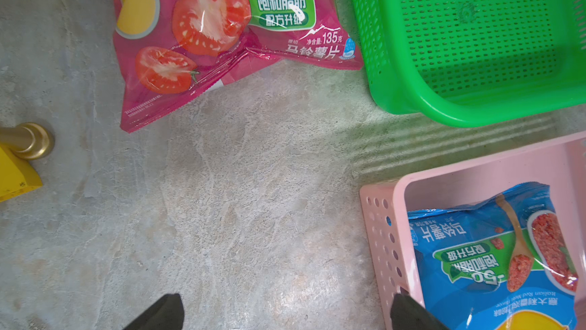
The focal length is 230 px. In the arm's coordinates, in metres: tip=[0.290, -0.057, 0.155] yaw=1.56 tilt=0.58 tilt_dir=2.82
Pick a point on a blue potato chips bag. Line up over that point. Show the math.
Blue potato chips bag: at (498, 276)
Spot straight below the gripper: (262, 235)
Offset right in the image: about 0.189 m
Offset up in the image: about -0.024 m
Image right, in the arm's axes = (cos(yaw), sin(yaw)) = (cos(1.56), sin(1.56)) = (0.011, 1.000)
Image up, in the arm's axes = (-sin(yaw), cos(yaw)) = (-1.000, 0.011)
Move = offset right * image right + offset up * image up = 0.189 * (0.011, 1.000) + (-0.024) * (-1.000, 0.011) = (0.026, 0.189) m
New position = tip + move = (0.290, -0.057) + (0.026, 0.189) = (0.316, 0.132) m
Length of the move = sqrt(0.026^2 + 0.189^2) = 0.191 m
Already lined up (within 0.02 m)? 0.191 >= 0.02, so no
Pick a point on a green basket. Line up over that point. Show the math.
Green basket: at (491, 41)
Spot straight below the gripper: (262, 235)
Offset right in the image: about 0.299 m
Offset up in the image: about 0.224 m
Image right, in the arm's axes = (cos(yaw), sin(yaw)) = (cos(1.56), sin(1.56)) = (0.011, 1.000)
Image up, in the arm's axes = (-sin(yaw), cos(yaw)) = (-1.000, 0.011)
Move = offset right * image right + offset up * image up = 0.299 * (0.011, 1.000) + 0.224 * (-1.000, 0.011) = (-0.221, 0.301) m
New position = tip + move = (0.290, -0.057) + (-0.221, 0.301) = (0.069, 0.244) m
Length of the move = sqrt((-0.221)^2 + 0.301^2) = 0.373 m
Already lined up (within 0.02 m)? 0.373 >= 0.02, so no
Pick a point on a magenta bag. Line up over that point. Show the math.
Magenta bag: at (207, 24)
Spot straight below the gripper: (262, 235)
Offset right in the image: about -0.044 m
Offset up in the image: about 0.147 m
Image right, in the arm's axes = (cos(yaw), sin(yaw)) = (cos(1.56), sin(1.56)) = (0.011, 1.000)
Image up, in the arm's axes = (-sin(yaw), cos(yaw)) = (-1.000, 0.011)
Move = offset right * image right + offset up * image up = -0.044 * (0.011, 1.000) + 0.147 * (-1.000, 0.011) = (-0.147, -0.042) m
New position = tip + move = (0.290, -0.057) + (-0.147, -0.042) = (0.143, -0.099) m
Length of the move = sqrt((-0.147)^2 + (-0.042)^2) = 0.153 m
Already lined up (within 0.02 m)? 0.153 >= 0.02, so no
